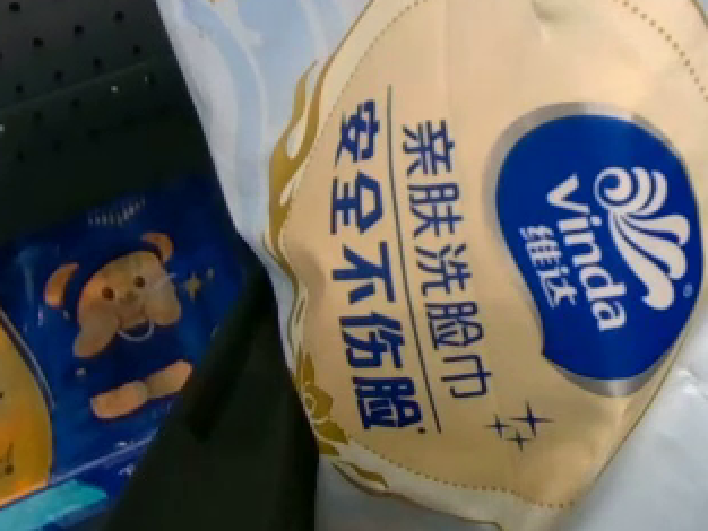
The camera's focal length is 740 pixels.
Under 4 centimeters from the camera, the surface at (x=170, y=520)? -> nope
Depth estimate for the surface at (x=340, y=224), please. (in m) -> about 0.072 meters
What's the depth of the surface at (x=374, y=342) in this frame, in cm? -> about 7.3 centimeters
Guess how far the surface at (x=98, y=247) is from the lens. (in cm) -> about 40.3 centimeters
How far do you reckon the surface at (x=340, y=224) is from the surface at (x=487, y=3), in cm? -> about 2.4 centimeters
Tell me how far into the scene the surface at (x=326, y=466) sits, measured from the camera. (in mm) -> about 81 millimeters
